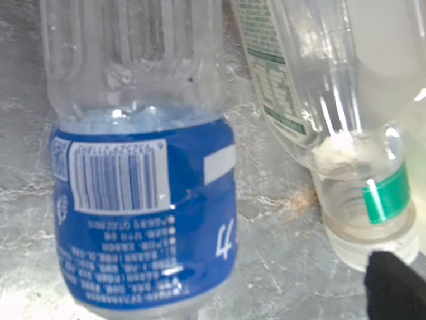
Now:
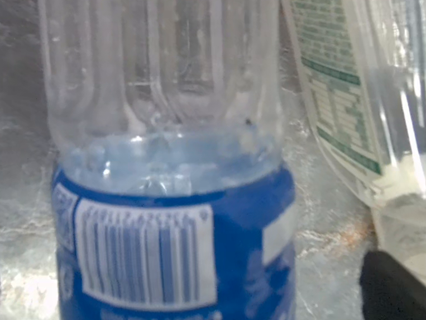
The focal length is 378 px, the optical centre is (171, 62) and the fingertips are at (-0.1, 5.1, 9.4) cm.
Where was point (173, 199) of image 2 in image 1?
[138, 135]
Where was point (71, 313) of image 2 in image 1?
[65, 231]
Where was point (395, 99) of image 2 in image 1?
[314, 76]
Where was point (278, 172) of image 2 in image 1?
[218, 122]
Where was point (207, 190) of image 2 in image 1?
[163, 129]
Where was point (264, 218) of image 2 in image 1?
[206, 150]
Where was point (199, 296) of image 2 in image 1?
[158, 204]
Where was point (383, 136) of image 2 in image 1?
[304, 103]
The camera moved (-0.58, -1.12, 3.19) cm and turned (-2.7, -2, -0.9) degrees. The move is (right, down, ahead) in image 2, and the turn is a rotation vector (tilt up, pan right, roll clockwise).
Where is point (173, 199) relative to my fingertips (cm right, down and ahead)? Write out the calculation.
In image 1: (138, 135)
Lens distortion: small
Corrected for the turn = (138, 135) rotated by (2.7, 2, 0.9) degrees = (150, 116)
Shift in y = 116 − 199 = -83 px
Pixels from centre = 116 − 62 = 54 px
Depth = (focal length × move down − pixels from centre × move ahead) ÷ shift = (378 × (-1.12) − 54 × 3.19) ÷ (-83) = (-423.36 − 172.26) ÷ (-83) = -595.62 ÷ (-83) = 7.2 cm
Right of the camera ≈ 0.0 cm
Down from the camera ≈ 2.4 cm
Offset = (right, down, depth) − fingertips = (0.0, 2.4, 7.2) − (-0.1, 5.1, 9.4) = (0.1, -2.7, -2.2) cm
Would closing now pinch that exact spot? no
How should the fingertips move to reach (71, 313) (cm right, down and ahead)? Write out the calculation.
In image 1: (65, 231)
Lens distortion: small
Corrected for the turn = (65, 231) rotated by (2.7, 2, 0.9) degrees = (79, 207)
Shift in y = 207 − 313 = -106 px
Pixels from centre = 207 − 62 = 145 px
Depth = (focal length × move down − pixels from centre × move ahead) ÷ shift = (378 × (-1.12) − 145 × 3.19) ÷ (-106) = (-423.36 − 462.55) ÷ (-106) = -885.91 ÷ (-106) = 8.4 cm
Right of the camera ≈ -2.2 cm
Down from the camera ≈ 5.2 cm
Offset = (right, down, depth) − fingertips = (-2.2, 5.2, 8.4) − (-0.1, 5.1, 9.4) = (-2.1, 0.1, -1.0) cm
Would closing now pinch that exact spot? maybe
